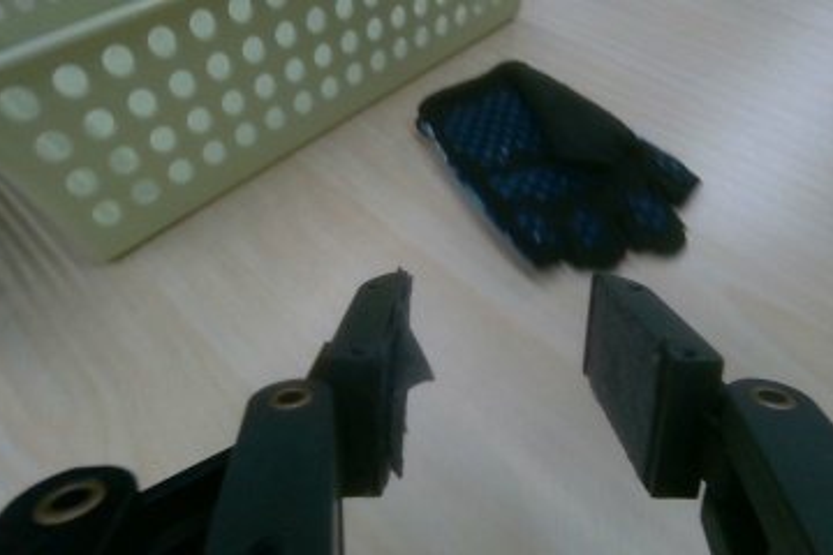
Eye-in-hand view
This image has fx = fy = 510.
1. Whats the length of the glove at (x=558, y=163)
Looks like 13.1 cm.
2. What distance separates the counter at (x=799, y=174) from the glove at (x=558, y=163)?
I get 11.2 cm.
